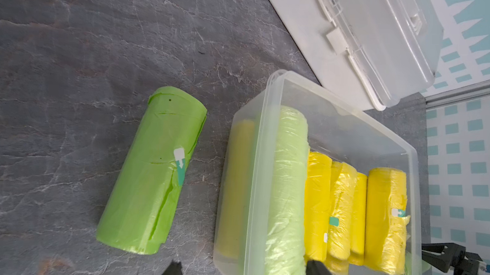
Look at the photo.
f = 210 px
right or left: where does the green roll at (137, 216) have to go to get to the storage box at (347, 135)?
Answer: right
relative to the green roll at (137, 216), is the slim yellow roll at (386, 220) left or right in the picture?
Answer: right
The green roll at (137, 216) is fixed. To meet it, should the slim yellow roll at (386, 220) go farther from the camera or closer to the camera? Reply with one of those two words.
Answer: closer
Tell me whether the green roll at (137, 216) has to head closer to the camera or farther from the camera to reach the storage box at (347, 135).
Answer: farther
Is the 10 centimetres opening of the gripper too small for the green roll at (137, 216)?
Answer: no
